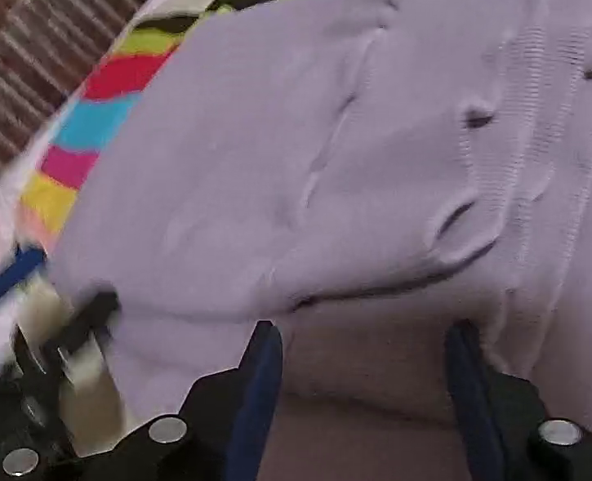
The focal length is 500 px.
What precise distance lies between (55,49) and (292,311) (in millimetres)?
2029

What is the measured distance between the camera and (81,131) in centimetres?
50.4

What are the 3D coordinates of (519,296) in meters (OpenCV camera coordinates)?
(0.053, 0.014, 0.112)

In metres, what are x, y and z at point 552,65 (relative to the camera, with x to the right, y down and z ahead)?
(0.077, -0.053, 0.133)

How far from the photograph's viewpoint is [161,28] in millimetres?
539

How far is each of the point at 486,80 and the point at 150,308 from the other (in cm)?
15.8

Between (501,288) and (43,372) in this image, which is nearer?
(501,288)

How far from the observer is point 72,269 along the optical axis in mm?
264

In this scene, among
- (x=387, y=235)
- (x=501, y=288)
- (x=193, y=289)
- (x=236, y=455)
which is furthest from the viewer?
(x=193, y=289)

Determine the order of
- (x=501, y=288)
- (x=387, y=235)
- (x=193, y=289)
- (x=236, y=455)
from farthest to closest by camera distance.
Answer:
(x=193, y=289) → (x=387, y=235) → (x=501, y=288) → (x=236, y=455)

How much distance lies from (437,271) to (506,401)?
0.156ft

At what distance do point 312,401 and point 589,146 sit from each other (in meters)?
0.109

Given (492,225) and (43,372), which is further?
(43,372)

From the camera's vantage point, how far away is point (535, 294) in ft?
0.361

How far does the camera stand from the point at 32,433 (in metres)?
0.180

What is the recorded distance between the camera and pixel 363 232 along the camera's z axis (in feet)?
0.476

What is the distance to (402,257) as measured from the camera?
0.436 ft

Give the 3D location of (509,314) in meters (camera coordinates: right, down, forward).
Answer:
(0.050, 0.018, 0.112)

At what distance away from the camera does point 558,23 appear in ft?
0.455

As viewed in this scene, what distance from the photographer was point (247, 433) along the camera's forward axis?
91 mm

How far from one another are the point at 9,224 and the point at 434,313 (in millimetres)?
840

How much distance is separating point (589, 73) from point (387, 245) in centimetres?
8.0

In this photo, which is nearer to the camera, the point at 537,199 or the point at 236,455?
the point at 236,455
